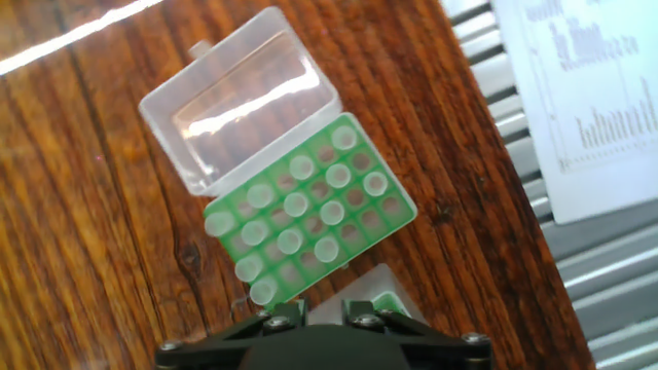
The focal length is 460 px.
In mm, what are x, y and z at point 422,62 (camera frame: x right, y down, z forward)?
(84, -111, 436)

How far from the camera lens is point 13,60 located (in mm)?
470

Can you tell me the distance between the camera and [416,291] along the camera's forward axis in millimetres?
441

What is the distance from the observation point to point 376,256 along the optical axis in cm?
44.4

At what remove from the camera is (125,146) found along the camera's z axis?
462 mm

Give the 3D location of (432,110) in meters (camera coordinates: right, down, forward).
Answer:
(0.094, -0.066, 0.436)

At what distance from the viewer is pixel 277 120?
44.6 cm

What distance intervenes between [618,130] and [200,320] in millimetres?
432

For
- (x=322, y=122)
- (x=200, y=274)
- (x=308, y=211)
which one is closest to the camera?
(x=308, y=211)

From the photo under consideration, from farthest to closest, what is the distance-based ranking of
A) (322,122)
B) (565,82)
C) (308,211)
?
(565,82), (322,122), (308,211)

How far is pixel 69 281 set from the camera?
0.472 meters

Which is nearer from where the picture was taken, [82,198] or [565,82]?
[565,82]

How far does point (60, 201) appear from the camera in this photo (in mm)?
470

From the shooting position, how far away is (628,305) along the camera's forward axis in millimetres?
428

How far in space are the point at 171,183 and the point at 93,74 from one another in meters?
0.133

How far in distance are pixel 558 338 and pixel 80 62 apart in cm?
53.0

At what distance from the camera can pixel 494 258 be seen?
1.426 ft

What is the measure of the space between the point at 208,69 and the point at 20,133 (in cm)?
25.1

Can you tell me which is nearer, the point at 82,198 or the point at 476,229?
the point at 476,229

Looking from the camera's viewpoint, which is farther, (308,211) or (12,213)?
(12,213)

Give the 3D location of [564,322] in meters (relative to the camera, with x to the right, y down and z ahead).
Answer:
(0.215, 0.130, 0.431)

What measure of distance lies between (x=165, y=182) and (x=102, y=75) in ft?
0.403

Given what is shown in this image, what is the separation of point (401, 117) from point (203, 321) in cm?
27.7
